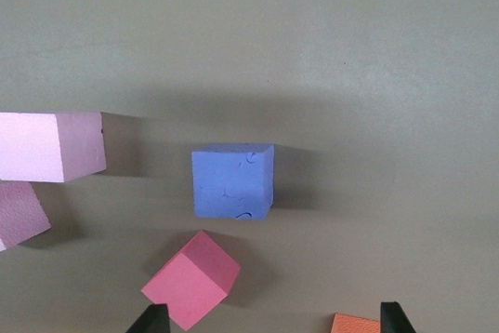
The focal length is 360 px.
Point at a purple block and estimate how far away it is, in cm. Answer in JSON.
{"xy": [23, 219], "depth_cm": 35.9}
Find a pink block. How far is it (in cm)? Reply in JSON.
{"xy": [197, 278], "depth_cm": 32.9}
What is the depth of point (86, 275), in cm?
40.1
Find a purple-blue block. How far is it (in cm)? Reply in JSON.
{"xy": [232, 171], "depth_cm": 30.6}
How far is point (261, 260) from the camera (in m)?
0.39
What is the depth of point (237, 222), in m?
0.38
